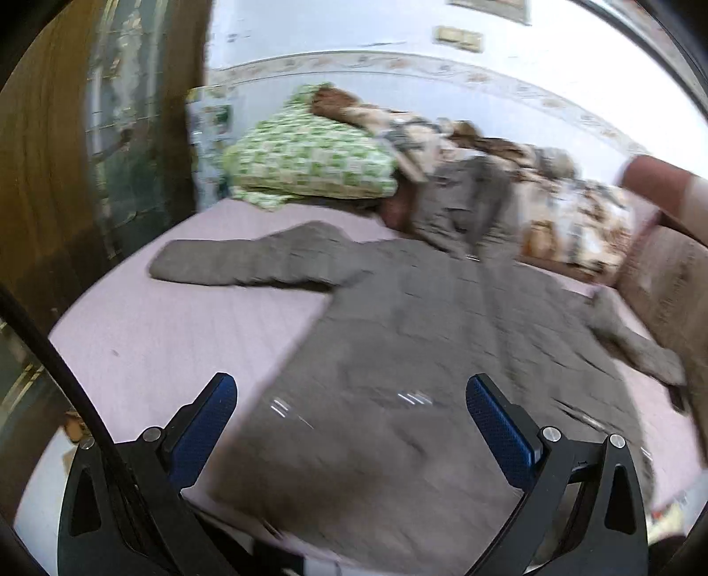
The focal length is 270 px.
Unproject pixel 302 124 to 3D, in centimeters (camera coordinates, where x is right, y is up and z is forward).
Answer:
(-15.0, 50.4, 68.0)

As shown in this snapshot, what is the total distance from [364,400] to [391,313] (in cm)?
14.3

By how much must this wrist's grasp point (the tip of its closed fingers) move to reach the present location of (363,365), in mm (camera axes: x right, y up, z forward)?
(11, -40, 157)

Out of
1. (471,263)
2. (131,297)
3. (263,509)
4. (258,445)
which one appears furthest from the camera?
(471,263)

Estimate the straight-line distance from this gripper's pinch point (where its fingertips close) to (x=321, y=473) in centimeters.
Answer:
12.4

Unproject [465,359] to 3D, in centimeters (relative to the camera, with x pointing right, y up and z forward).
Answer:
(13.9, -7.8, 31.1)

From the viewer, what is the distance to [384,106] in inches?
32.21

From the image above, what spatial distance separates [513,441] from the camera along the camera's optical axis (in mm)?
67

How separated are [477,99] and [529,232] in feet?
1.753

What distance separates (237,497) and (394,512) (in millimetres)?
127

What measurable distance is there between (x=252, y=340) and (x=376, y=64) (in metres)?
1.011

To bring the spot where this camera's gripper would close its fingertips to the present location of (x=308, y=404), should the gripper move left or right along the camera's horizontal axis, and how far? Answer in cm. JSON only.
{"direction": "left", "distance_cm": 4.2}

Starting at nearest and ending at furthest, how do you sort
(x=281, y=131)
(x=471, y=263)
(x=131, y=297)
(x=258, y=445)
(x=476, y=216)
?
(x=258, y=445) → (x=131, y=297) → (x=471, y=263) → (x=476, y=216) → (x=281, y=131)

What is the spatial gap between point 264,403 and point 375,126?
2.248 feet

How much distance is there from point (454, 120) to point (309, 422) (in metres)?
0.948

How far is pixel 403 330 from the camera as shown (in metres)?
0.343

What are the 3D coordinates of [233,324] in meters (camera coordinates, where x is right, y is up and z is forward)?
(-0.169, -0.041, 0.357)

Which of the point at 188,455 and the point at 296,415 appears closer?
the point at 188,455

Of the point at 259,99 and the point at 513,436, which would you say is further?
the point at 259,99

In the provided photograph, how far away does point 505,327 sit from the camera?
374 mm

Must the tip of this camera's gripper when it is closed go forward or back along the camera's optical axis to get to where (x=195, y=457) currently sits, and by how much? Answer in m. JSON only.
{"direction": "back", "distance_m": 0.064}

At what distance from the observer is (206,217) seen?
2.255ft

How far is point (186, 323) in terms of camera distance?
1.128 feet

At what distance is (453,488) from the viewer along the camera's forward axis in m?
0.182

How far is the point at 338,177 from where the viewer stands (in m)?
0.644

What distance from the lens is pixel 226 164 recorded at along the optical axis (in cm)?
72.6

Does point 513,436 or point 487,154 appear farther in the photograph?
point 487,154
